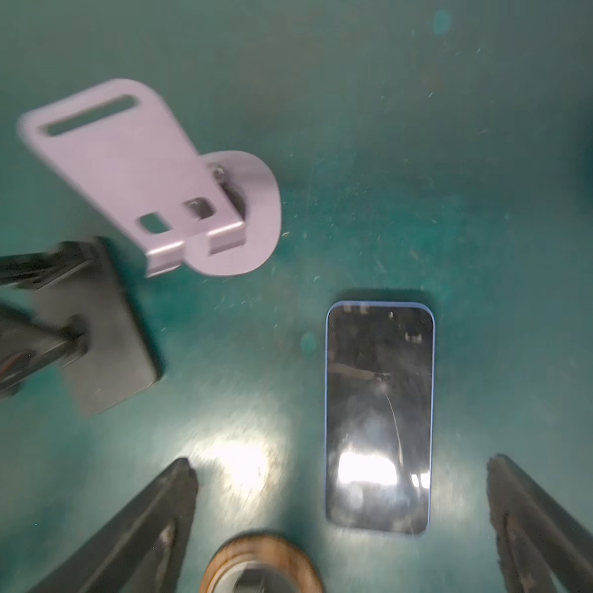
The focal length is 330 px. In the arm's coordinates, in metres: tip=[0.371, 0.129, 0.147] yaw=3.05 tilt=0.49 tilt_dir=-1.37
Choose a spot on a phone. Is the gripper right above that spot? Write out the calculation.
Phone: pixel (379, 336)
Where the gripper would land: (364, 366)
Gap right in the image ≈ 0.010 m
Gap up in the image ≈ 0.019 m
Image right, in the arm's axes = (cos(yaw), sin(yaw)) = (cos(3.05), sin(3.05)) = (-0.996, 0.091)
Image up, in the arm's axes = (-sin(yaw), cos(yaw)) = (-0.091, -0.996)
Move = gap right × image right + gap up × image up = 0.010 × (-0.996, 0.091) + 0.019 × (-0.091, -0.996) = (-0.012, -0.018) m
New position = tip + move = (0.371, 0.129) + (-0.012, -0.018) = (0.359, 0.111) m
Length of the move = √((-0.012)² + (-0.018)²) = 0.022 m
Lined up (within 0.02 m)? 0.022 ≥ 0.02, so no
